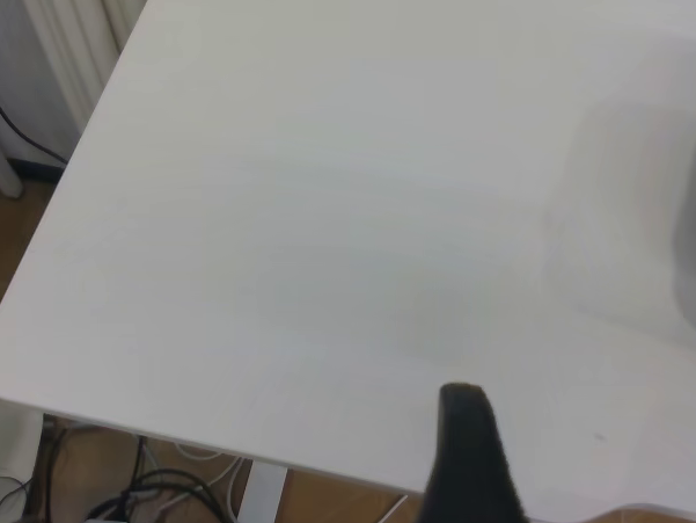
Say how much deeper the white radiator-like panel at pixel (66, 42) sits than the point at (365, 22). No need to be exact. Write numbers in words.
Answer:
Twenty-two centimetres.
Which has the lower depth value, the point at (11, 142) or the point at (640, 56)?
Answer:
The point at (640, 56).
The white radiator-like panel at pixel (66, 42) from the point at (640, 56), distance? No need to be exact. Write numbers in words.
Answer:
Sixty-four centimetres.
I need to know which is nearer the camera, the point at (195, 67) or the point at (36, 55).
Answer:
The point at (195, 67).
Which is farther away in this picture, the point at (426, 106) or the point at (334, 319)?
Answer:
The point at (426, 106).
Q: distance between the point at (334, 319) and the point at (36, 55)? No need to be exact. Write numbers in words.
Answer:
Eighty-three centimetres.
